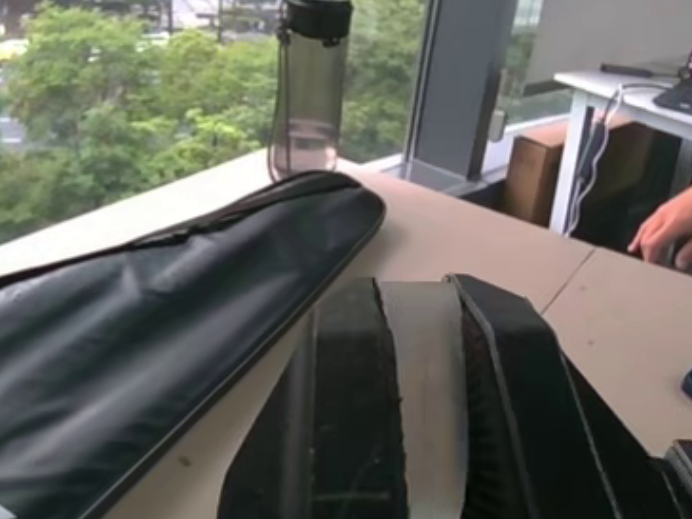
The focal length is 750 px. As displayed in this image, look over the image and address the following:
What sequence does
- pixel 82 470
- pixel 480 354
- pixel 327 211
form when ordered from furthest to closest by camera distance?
1. pixel 327 211
2. pixel 82 470
3. pixel 480 354

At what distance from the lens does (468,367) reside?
0.272 ft

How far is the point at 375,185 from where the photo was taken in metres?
0.741

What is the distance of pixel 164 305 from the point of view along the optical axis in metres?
0.415

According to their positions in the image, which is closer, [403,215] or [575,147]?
[403,215]

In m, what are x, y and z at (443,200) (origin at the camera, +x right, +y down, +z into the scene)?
(0.094, -0.057, 0.744)

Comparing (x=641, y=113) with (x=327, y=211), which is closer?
(x=327, y=211)

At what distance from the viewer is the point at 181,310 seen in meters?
0.414

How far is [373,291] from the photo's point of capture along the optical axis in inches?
3.60

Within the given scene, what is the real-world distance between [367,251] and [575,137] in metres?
0.968

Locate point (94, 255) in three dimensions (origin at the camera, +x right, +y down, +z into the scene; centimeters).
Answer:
(-14.5, -0.2, 43.9)

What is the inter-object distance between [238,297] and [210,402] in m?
0.082

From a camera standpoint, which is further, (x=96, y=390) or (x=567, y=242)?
(x=567, y=242)

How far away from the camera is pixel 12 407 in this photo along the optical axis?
13.22 inches

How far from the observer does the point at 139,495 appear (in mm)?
327

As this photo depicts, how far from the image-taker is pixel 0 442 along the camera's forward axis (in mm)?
317

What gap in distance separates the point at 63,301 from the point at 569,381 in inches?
14.55

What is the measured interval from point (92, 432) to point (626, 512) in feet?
1.005

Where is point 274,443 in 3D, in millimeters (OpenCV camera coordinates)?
(-6, 16, 68)

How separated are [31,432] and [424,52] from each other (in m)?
1.235

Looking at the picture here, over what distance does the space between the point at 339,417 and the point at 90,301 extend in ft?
1.188

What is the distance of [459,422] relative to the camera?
0.263ft

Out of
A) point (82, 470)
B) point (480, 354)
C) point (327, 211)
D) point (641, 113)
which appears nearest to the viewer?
point (480, 354)
